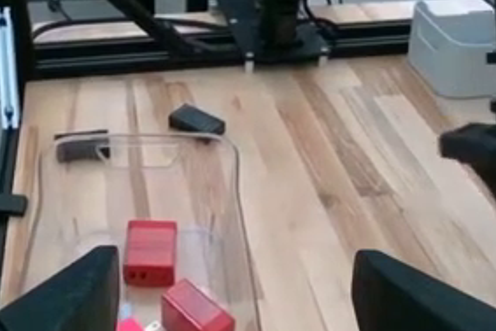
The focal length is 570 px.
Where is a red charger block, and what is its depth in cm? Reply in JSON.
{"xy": [151, 233], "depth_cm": 51.9}
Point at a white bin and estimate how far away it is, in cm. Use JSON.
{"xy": [447, 58], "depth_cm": 72.3}
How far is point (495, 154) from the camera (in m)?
0.419
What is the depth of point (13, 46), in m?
0.715
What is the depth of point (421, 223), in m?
0.573
